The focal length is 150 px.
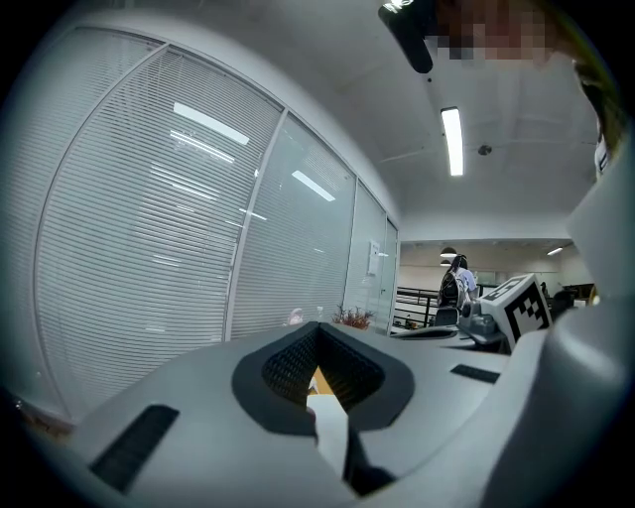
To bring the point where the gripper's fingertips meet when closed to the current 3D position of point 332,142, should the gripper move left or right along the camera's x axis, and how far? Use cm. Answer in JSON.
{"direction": "right", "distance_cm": 15.2}

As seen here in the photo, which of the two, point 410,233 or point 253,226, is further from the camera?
point 410,233

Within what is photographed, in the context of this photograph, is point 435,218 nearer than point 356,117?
No

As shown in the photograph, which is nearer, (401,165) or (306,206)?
(306,206)

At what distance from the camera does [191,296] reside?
22.59 inches

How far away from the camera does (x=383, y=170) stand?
93.20 inches

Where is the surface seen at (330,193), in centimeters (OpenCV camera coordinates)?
(12.3, -51.4, 127.7)

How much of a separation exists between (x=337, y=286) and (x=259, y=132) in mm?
1355

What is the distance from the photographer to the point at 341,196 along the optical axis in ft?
4.587

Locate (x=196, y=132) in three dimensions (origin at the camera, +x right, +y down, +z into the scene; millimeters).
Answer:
(-611, -609, 515)

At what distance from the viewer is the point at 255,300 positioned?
80.4 cm

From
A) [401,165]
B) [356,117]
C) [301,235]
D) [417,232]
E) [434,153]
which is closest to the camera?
[301,235]

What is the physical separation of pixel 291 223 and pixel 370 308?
5.333 ft

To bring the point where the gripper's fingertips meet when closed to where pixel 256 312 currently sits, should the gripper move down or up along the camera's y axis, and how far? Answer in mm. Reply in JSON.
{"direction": "down", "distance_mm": 300}

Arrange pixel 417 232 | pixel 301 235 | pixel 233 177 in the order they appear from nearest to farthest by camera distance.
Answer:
pixel 233 177 < pixel 301 235 < pixel 417 232

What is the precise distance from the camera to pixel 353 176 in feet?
5.179

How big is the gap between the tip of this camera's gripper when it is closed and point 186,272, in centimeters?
75.7

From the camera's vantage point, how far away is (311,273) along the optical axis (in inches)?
43.86

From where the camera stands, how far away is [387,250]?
93.73 inches

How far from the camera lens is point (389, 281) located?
250.8cm

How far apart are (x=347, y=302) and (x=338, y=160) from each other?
145.8 cm

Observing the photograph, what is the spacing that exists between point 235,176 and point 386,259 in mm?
2362

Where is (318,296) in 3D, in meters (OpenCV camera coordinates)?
(0.015, 0.361, 1.180)

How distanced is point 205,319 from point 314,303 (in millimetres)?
753

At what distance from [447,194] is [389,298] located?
8.397 feet

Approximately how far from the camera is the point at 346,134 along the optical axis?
152.6cm

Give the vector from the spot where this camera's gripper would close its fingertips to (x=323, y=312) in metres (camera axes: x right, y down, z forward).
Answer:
(0.051, 0.464, 1.115)
